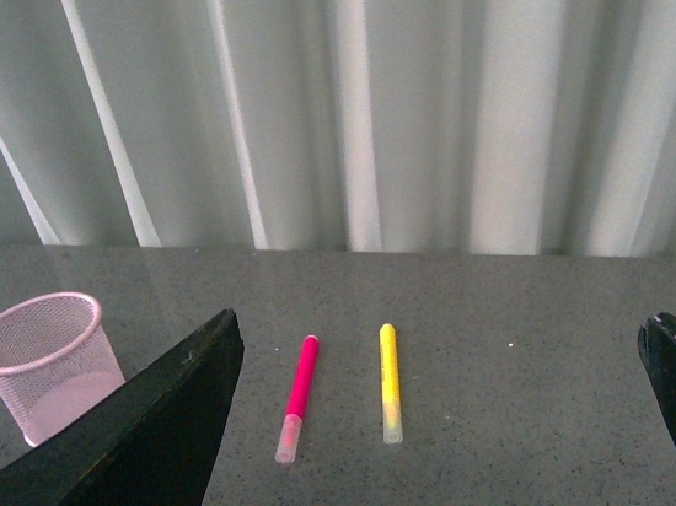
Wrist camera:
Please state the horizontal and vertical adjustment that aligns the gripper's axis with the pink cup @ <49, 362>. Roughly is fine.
Left by 259 mm, then down by 198 mm

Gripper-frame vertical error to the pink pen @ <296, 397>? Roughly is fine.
Down by 285 mm

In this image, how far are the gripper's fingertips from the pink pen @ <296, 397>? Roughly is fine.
Approx. 372 mm

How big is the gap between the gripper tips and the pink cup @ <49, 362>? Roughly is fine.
Approx. 370 mm

